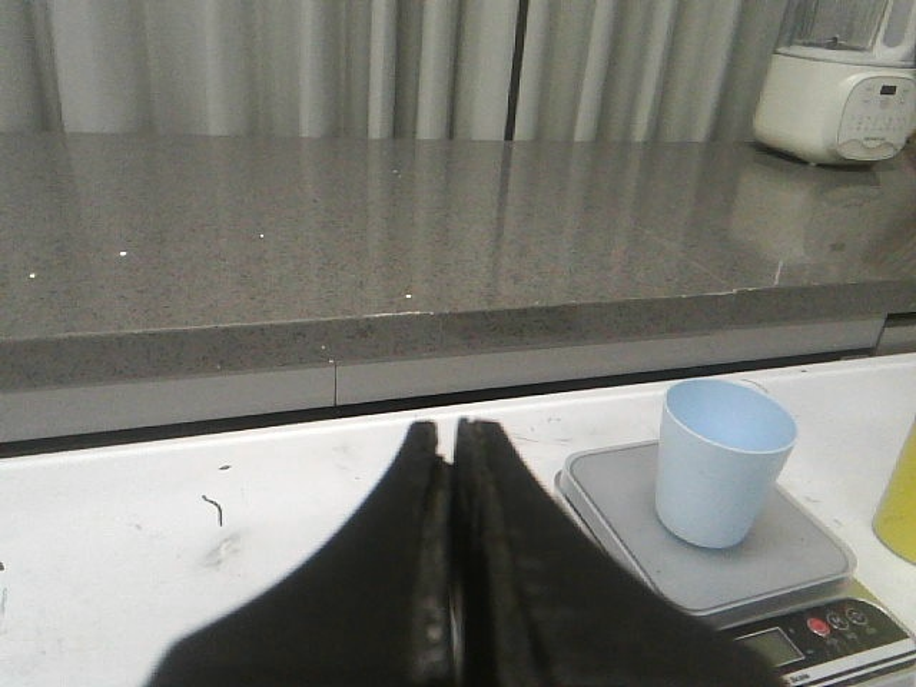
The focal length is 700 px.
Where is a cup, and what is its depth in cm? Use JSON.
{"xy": [702, 483], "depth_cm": 40.4}
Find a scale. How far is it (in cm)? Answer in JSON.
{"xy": [780, 593], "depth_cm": 40.5}
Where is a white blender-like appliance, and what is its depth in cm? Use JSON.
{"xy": [837, 96], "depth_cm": 112.6}
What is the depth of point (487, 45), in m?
1.153
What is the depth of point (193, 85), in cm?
107.2
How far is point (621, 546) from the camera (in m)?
0.431
